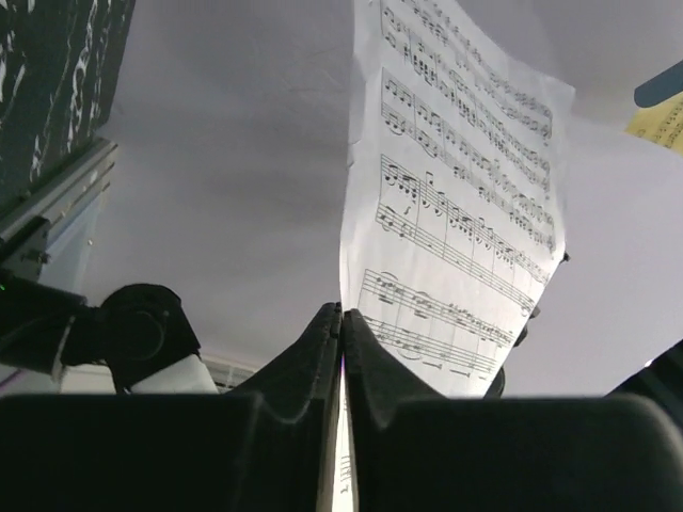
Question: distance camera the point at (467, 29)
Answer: Approx. 9.2 inches

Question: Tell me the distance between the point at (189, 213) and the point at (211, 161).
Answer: Approx. 3.2 inches

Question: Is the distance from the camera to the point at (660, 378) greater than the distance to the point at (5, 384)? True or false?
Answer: True

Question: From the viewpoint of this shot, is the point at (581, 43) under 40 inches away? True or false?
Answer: True

